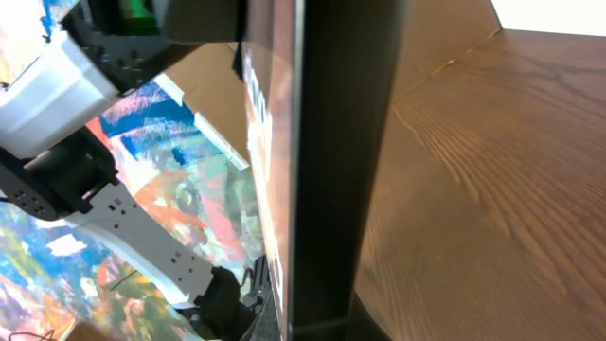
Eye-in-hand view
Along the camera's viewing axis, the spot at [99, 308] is 1305 millimeters out.
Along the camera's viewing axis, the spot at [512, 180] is 438 millimeters out.
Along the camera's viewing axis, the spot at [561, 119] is 462 millimeters out.
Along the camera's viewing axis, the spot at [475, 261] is 385 millimeters out.
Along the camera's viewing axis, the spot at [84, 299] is 1282 millimeters out.
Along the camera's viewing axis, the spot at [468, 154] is 536 millimeters out.
